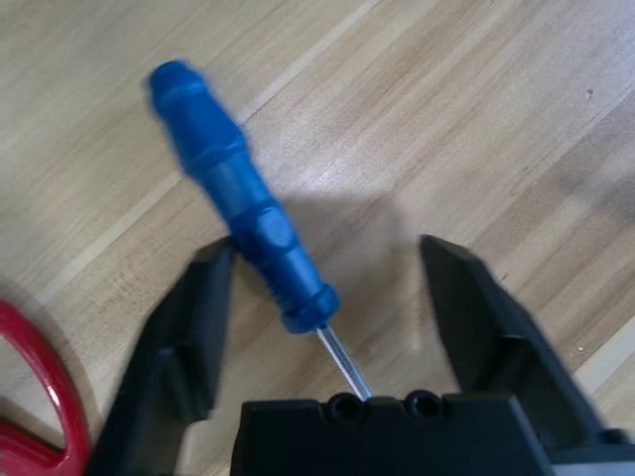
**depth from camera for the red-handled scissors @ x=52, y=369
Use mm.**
131 millimetres

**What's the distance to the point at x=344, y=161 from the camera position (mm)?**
134 millimetres

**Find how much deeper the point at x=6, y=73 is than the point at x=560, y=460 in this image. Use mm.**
71 millimetres

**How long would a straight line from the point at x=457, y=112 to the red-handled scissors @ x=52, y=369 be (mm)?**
163 millimetres

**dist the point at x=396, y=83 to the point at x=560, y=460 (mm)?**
114 millimetres

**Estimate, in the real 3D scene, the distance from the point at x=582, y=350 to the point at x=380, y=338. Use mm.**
74 millimetres

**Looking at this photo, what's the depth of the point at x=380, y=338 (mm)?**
138 millimetres

